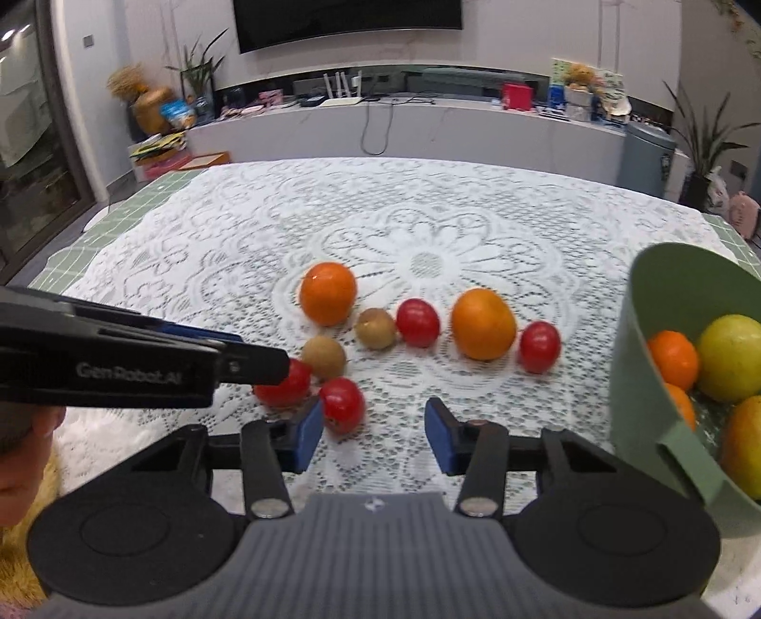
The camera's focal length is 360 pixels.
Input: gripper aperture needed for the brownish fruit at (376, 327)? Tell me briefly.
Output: It measures about 2.7 centimeters.
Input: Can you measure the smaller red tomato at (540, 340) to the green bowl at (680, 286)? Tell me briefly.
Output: It's about 11.9 centimeters.
